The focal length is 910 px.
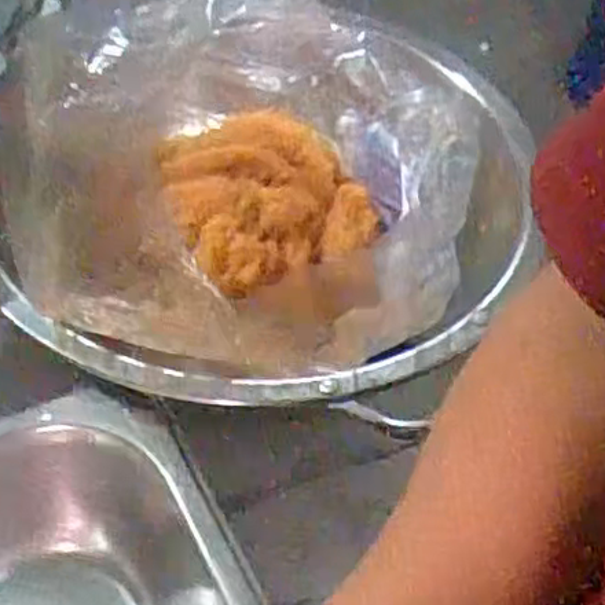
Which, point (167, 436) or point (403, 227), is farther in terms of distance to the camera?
point (403, 227)

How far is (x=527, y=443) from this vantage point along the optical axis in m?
0.307

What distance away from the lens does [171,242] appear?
557mm

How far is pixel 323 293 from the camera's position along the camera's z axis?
548 mm

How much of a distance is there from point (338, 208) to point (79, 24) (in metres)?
0.385

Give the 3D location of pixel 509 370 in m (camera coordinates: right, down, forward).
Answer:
(0.073, 0.024, 0.321)

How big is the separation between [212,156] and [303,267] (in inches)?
4.11

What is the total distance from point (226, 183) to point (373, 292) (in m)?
0.122

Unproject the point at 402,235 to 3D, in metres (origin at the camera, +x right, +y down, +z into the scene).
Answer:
(0.061, -0.041, 0.559)

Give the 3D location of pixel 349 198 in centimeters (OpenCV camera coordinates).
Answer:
(3.1, -6.8, 59.6)

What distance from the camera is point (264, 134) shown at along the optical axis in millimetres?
604

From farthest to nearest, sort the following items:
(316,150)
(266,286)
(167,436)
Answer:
(316,150) > (266,286) > (167,436)

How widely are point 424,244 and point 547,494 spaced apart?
0.267 meters

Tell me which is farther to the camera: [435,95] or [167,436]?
[435,95]

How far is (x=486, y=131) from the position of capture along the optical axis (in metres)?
0.537

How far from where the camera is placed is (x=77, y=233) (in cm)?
54.0

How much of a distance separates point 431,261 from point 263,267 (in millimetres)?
100

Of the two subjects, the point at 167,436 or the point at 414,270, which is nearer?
the point at 167,436

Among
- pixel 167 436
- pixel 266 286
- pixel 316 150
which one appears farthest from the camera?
pixel 316 150

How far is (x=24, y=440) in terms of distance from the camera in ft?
1.465

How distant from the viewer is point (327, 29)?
0.566m

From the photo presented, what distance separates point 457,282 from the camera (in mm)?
533
